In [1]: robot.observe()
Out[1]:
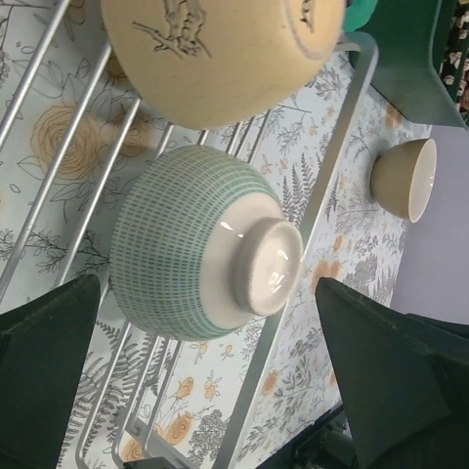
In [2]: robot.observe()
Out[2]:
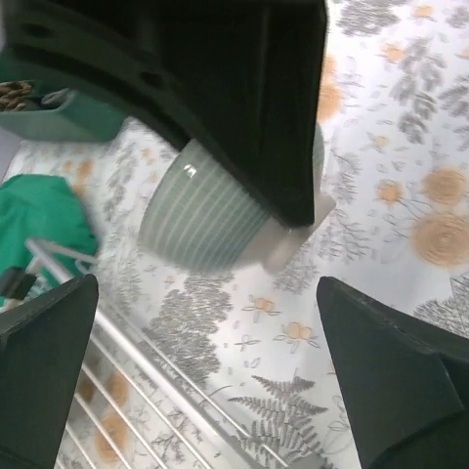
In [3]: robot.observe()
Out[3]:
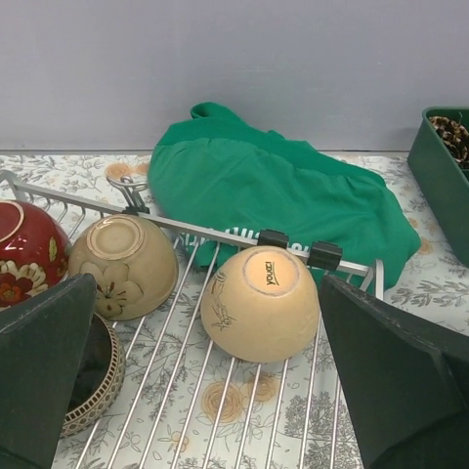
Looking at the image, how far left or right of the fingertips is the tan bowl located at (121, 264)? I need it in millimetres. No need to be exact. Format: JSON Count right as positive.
{"right_mm": -78}
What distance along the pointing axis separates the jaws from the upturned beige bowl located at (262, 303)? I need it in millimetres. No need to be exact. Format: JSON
{"answer_mm": 77}
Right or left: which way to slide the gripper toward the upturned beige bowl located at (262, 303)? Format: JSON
{"answer": "right"}
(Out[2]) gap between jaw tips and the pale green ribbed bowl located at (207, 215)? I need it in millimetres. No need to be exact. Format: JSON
{"answer_mm": 27}
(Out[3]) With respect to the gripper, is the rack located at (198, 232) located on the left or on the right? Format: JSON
{"answer": "left"}
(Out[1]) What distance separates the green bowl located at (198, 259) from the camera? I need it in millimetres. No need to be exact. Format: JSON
{"answer_mm": 157}
